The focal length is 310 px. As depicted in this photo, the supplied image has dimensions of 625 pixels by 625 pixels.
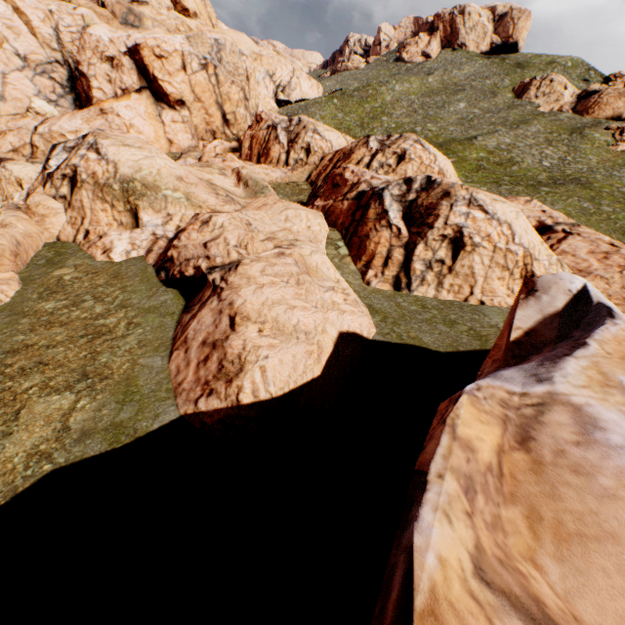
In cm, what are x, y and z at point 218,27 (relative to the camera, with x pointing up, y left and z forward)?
(6542, 2166, 7181)

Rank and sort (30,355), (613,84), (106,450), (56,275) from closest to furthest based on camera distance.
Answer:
(106,450), (30,355), (56,275), (613,84)

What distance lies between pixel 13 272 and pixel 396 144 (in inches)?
1303

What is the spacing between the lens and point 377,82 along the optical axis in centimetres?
7406

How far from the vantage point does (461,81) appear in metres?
79.1

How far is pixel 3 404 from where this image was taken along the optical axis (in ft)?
36.3

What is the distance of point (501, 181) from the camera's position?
40812 millimetres

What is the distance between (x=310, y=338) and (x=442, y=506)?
33.8ft

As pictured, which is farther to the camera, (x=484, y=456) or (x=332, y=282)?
(x=332, y=282)

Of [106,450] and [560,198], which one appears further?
[560,198]

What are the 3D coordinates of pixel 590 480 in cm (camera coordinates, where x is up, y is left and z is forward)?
(-200, -330, 372)

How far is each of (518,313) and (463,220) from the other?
1242 cm

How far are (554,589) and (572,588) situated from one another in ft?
0.73

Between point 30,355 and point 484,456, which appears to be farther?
point 30,355

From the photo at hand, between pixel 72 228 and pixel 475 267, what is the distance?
27.1 m

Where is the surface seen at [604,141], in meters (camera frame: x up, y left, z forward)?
(28.59, -48.62, 52.12)

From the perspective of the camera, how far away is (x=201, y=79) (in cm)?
5094

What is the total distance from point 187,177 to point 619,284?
29774 millimetres

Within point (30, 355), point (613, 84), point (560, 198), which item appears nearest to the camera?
point (30, 355)

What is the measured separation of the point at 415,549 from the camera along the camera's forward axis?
7.21 ft

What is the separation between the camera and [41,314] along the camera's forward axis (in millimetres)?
15258

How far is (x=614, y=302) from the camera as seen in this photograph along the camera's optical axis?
17594 mm

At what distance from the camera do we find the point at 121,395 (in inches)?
460
